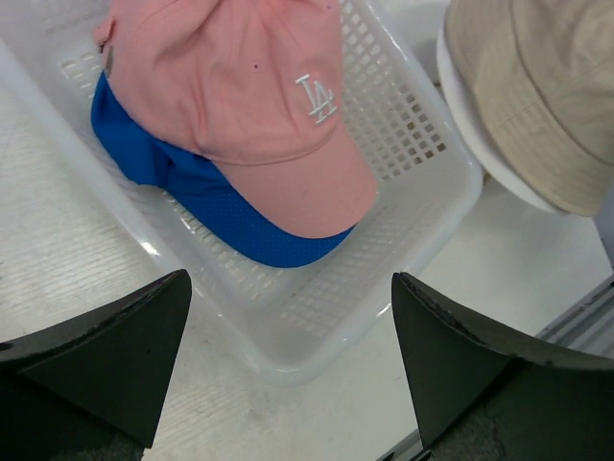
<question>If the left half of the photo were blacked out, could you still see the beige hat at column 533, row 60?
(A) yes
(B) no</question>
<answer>A</answer>
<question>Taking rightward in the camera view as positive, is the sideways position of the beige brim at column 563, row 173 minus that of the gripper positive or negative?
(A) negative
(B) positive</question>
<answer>B</answer>
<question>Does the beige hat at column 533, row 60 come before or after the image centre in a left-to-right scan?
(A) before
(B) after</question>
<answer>B</answer>
